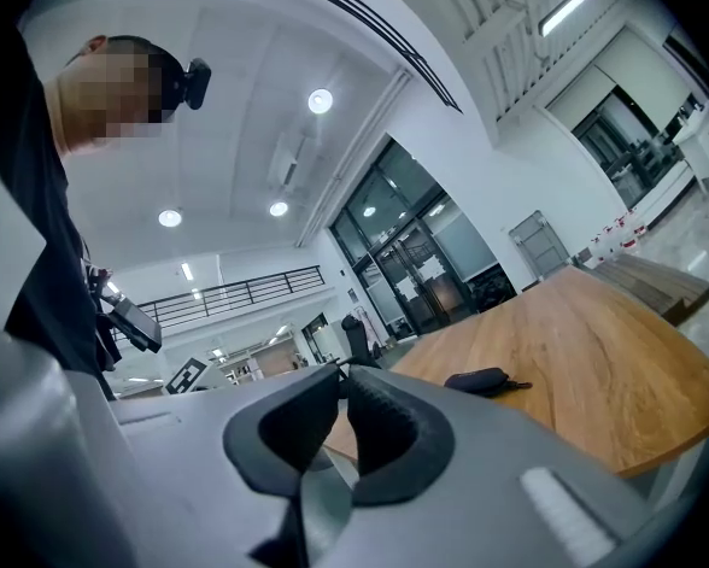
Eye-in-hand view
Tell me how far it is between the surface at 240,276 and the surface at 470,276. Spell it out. five hundred forty centimetres
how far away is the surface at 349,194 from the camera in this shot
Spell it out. four hundred fifty-one centimetres
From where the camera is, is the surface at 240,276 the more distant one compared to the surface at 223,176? yep
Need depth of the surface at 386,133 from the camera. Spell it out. three hundred twenty-six centimetres
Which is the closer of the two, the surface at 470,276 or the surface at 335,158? the surface at 470,276
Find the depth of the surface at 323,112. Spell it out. two hundred seventy-two centimetres
